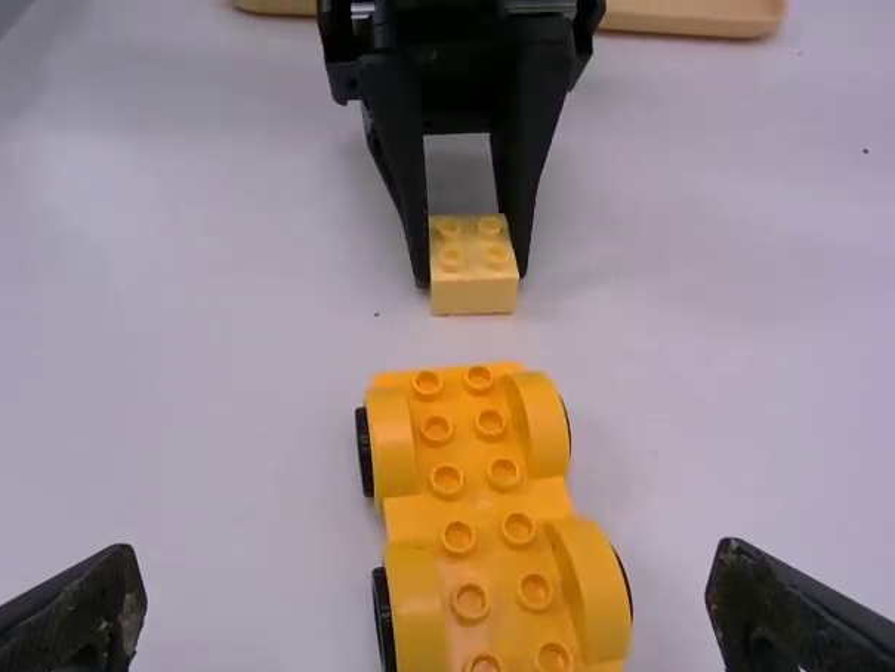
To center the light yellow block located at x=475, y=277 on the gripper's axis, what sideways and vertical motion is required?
right by 1.8 centimeters, up by 0.8 centimeters
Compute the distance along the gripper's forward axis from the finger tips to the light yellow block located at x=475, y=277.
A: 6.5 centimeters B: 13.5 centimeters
B
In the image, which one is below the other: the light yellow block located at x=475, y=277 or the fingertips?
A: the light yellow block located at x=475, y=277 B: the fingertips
B
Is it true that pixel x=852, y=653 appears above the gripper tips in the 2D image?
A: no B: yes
A
